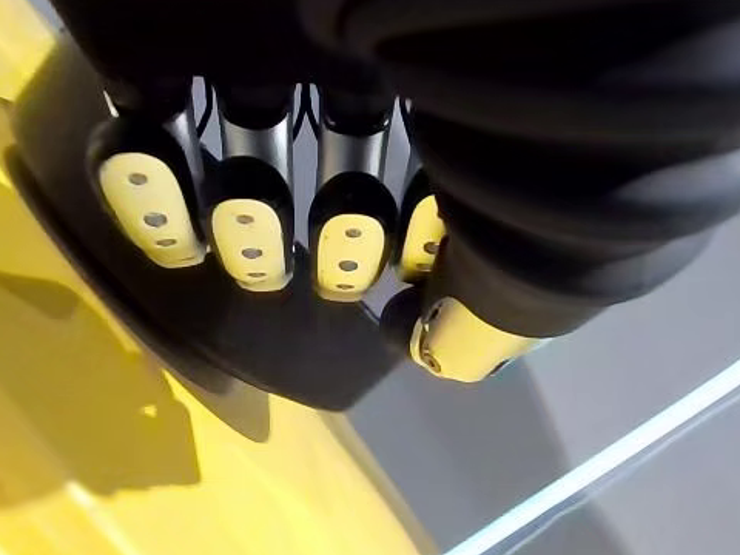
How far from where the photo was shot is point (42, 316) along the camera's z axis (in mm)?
68

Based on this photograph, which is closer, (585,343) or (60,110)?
(60,110)

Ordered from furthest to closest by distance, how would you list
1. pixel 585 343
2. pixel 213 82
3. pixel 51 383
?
pixel 585 343
pixel 213 82
pixel 51 383

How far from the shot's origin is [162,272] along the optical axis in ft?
0.337

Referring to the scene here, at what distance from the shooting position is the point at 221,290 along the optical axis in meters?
0.116

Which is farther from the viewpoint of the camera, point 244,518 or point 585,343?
point 585,343

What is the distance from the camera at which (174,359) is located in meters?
0.098

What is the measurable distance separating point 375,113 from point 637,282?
0.186 ft

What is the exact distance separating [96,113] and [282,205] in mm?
42

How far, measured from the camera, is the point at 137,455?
68 millimetres

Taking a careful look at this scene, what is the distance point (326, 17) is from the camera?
0.059 m

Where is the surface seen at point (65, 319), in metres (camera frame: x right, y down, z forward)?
(-0.048, 0.007, 0.072)

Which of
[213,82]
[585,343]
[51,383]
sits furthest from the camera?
[585,343]

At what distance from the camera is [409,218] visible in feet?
0.341

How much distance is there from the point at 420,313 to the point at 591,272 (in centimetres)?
5.0

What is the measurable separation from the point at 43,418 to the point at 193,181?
0.057m

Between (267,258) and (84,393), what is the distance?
0.044 meters

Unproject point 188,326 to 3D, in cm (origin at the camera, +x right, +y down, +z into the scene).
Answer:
(-4.3, 1.2, 11.0)

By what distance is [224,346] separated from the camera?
11.5 centimetres

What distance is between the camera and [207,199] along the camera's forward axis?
96 millimetres

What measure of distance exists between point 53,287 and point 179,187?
0.098 feet

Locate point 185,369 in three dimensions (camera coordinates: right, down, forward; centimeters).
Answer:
(-4.0, 2.0, 10.0)

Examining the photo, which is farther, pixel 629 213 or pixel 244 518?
pixel 244 518
